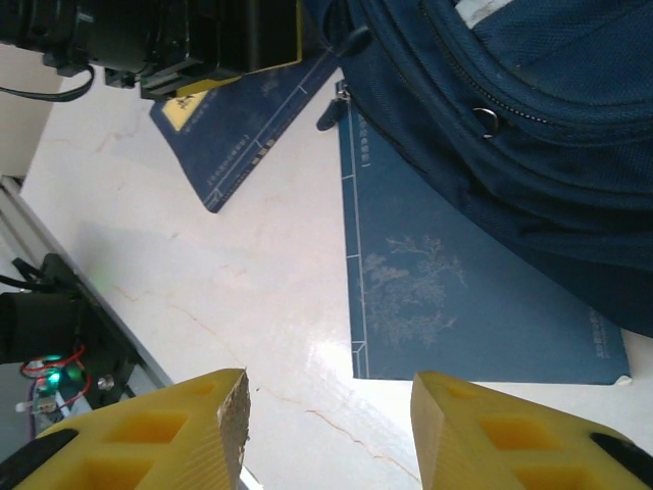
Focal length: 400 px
Along the tool axis, the backpack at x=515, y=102 sits beyond the tool tip by 5.7 cm.
To grasp the backpack, the jaws have to slide right.
On the wrist cam picture, the backpack is away from where the fingers aim, vertically, by 5.7 cm up.
